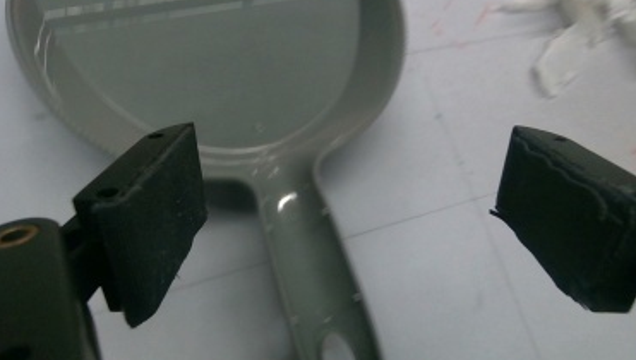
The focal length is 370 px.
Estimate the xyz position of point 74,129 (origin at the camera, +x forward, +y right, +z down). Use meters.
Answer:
(0.170, -0.110, -0.023)

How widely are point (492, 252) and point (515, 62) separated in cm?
12.2

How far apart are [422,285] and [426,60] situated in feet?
0.420

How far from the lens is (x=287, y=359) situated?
15.9 centimetres

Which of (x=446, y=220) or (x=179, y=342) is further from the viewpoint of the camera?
(x=446, y=220)

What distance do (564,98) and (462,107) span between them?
0.071 metres

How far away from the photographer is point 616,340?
0.598 feet

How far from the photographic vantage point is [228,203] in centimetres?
17.5

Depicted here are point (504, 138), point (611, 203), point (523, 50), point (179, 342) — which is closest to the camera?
point (611, 203)

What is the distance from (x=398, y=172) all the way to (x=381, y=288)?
0.196 ft

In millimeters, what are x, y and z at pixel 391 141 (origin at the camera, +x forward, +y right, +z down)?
(198, 39, -21)

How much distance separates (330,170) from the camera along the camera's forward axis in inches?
7.40

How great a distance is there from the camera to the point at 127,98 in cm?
18.3

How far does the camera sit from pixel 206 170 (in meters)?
0.177

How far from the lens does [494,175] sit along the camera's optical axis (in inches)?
7.89

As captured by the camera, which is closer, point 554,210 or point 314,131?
point 554,210

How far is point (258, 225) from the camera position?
17.4 cm

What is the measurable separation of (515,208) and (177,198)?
81mm

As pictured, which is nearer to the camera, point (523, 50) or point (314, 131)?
point (314, 131)

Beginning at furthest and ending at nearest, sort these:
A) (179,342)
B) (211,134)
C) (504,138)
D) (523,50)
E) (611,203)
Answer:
(523,50) > (504,138) > (211,134) > (179,342) > (611,203)

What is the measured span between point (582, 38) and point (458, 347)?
21.1cm

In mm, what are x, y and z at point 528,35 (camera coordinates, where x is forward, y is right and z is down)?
(235, 136, -94)

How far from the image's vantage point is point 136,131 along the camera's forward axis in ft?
0.585
